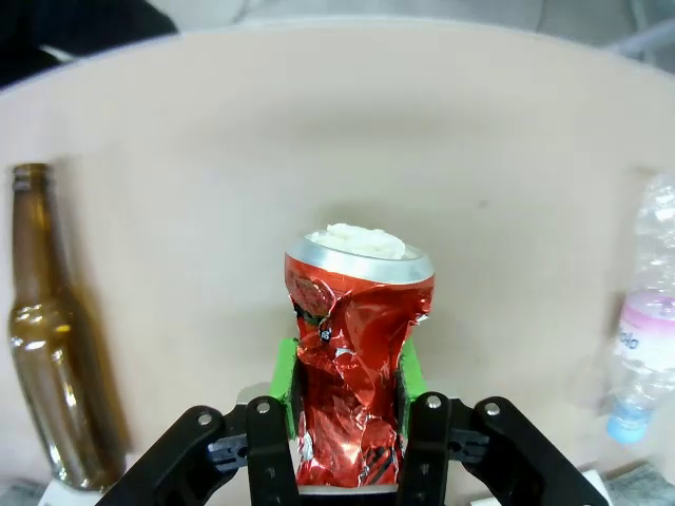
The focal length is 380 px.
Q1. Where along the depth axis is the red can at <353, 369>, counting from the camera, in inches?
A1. 5.0 inches

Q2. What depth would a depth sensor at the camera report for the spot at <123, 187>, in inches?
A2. 7.2 inches

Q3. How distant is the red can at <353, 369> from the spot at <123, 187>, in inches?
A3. 6.1 inches

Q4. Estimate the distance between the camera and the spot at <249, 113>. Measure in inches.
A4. 7.0 inches

